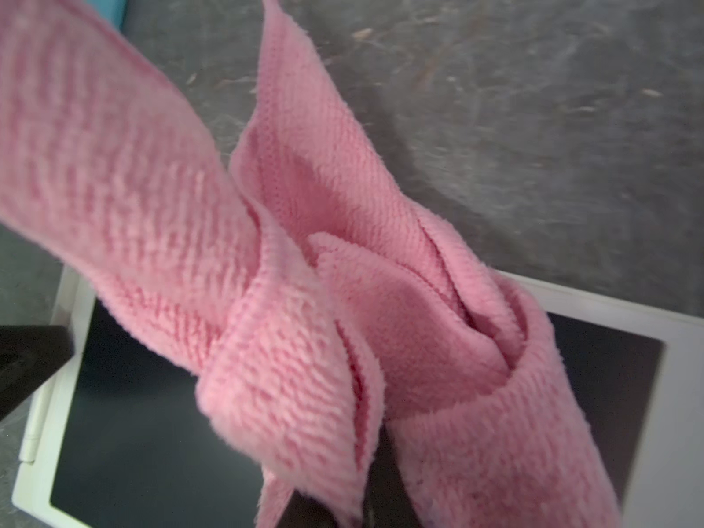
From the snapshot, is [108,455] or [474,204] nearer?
[474,204]

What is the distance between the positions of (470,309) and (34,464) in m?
0.209

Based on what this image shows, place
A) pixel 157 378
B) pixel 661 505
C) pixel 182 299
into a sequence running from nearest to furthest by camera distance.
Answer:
pixel 182 299, pixel 661 505, pixel 157 378

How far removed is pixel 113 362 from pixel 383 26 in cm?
17.5

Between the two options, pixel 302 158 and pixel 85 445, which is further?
pixel 85 445

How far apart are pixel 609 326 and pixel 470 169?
0.209ft

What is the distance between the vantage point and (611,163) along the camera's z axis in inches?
3.77

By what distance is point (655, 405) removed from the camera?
0.296 feet

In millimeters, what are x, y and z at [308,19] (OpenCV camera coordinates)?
(-18, -94, 120)

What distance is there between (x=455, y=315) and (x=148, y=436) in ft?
0.444

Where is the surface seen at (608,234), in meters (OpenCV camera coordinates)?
(0.082, -0.009, 0.095)

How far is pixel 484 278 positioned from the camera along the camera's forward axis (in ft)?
0.286

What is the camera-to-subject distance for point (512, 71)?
103mm

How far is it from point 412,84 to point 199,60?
96mm

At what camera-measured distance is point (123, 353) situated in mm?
131

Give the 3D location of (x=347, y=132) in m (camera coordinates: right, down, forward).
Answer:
(-0.001, -0.039, 0.093)

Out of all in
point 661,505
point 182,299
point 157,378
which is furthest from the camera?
point 157,378

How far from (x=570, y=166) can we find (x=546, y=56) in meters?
0.037

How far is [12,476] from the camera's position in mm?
145

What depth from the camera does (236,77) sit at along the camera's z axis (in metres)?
0.127

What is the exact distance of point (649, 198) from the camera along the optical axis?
0.305ft

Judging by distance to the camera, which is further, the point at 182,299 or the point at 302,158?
the point at 302,158

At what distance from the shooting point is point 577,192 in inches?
3.84
